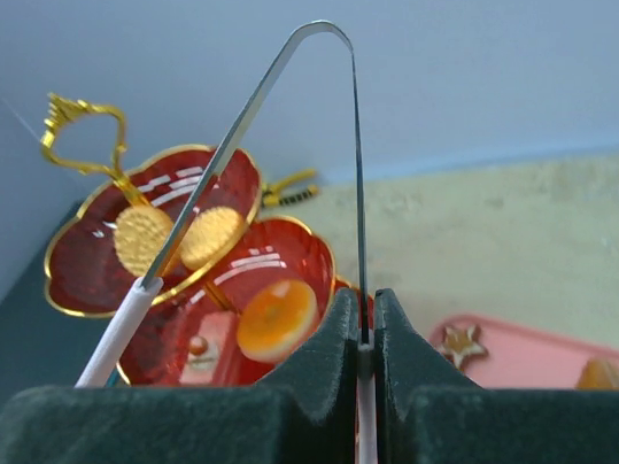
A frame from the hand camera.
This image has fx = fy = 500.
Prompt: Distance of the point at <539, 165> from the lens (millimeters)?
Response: About 593 millimeters from the camera.

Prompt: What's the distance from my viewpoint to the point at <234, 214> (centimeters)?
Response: Depth: 33.8 centimeters.

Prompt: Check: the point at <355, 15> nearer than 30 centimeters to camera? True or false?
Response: false

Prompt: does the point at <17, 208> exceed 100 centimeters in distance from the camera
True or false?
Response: false

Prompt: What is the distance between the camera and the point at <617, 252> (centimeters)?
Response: 46.0 centimeters, roughly.

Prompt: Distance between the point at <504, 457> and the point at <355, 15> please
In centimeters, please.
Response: I'd say 62.0 centimeters.

